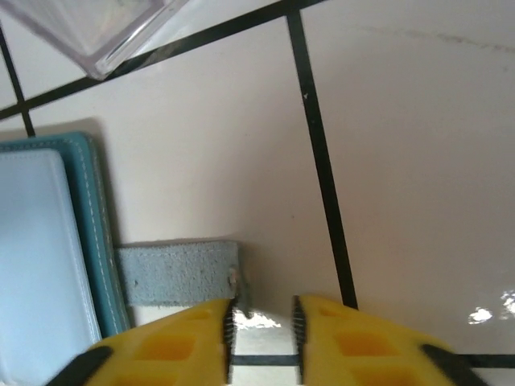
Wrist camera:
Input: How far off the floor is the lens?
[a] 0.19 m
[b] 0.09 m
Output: b
